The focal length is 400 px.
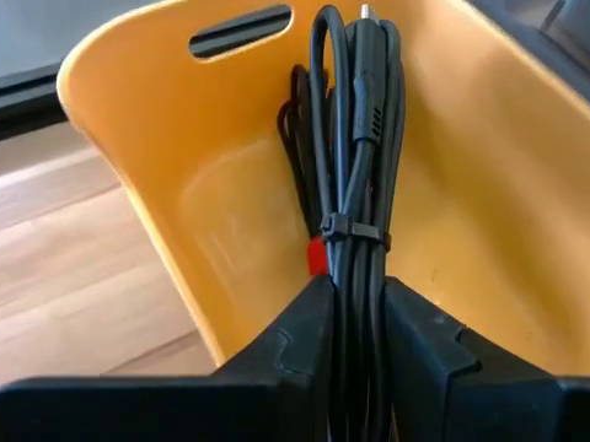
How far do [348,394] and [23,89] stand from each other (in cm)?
22.4

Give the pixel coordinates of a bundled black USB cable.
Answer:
[346, 146]

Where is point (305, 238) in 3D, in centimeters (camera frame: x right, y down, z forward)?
(0.5, 0.8, 18.3)

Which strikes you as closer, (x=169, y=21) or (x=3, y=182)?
(x=169, y=21)

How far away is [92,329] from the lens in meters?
0.169

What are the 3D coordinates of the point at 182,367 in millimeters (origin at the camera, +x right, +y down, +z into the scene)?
(-45, 59, 162)

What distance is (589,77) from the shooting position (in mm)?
248

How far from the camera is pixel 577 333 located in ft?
0.498

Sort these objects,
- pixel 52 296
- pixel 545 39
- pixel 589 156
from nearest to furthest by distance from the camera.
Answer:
pixel 589 156, pixel 52 296, pixel 545 39

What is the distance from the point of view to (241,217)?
189 mm

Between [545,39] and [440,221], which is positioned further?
[545,39]

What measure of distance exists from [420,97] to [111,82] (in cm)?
13.2

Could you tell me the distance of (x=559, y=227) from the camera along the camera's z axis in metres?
0.147

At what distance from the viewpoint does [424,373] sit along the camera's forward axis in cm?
6.7

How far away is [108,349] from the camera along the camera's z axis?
0.543 ft

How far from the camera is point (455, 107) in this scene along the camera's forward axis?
17.2 cm

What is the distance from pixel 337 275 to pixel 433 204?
11.8 centimetres
